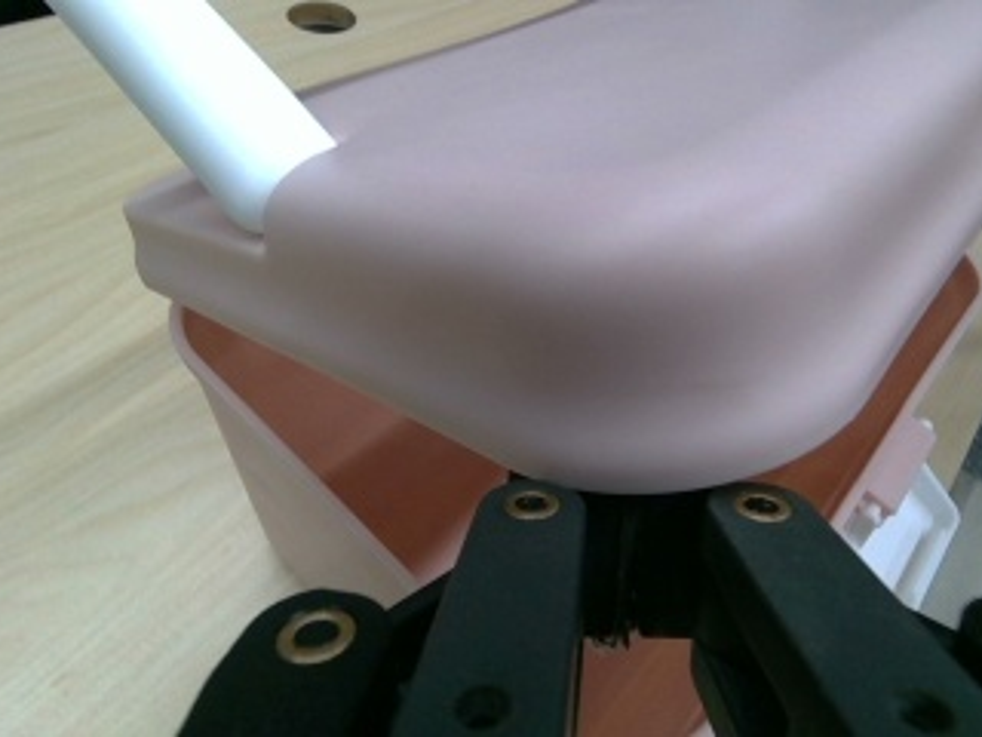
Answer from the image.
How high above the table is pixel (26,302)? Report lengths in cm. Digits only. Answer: 0.0
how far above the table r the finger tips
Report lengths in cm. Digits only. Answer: 16.6
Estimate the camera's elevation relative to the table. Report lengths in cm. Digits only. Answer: 25.7
